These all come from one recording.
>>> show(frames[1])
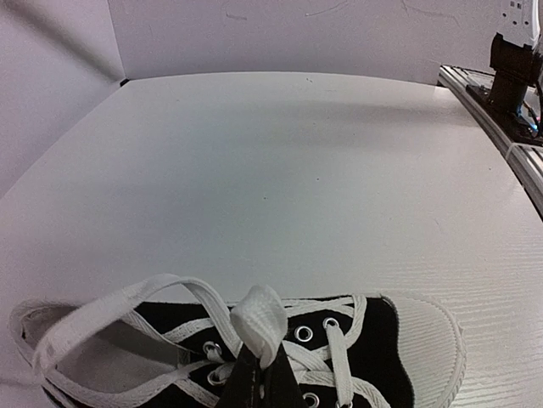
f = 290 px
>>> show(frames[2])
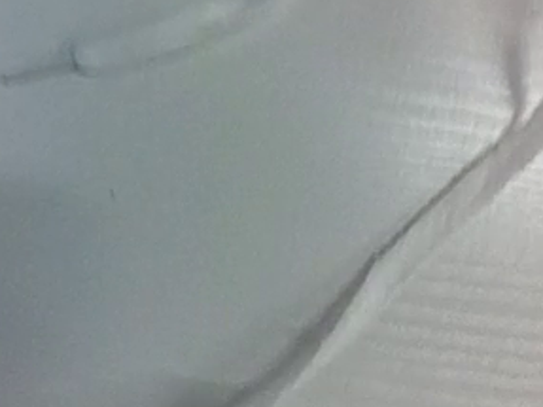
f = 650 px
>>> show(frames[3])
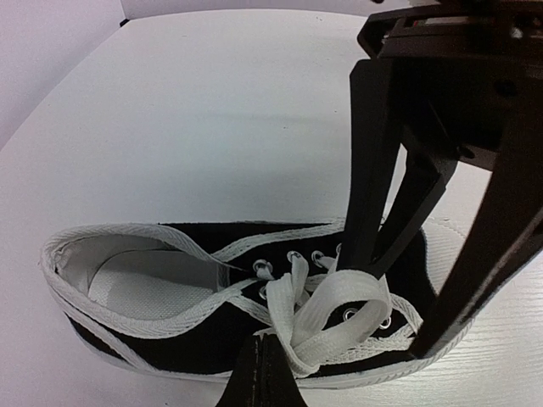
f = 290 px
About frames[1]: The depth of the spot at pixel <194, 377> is 10 cm.
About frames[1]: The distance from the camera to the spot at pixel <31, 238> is 25 cm.
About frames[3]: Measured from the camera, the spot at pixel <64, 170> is 25 cm away.
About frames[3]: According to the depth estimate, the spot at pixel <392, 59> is 8 cm from the camera.
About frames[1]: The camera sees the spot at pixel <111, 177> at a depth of 32 cm.
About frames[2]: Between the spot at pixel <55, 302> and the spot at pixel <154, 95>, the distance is 5 cm.
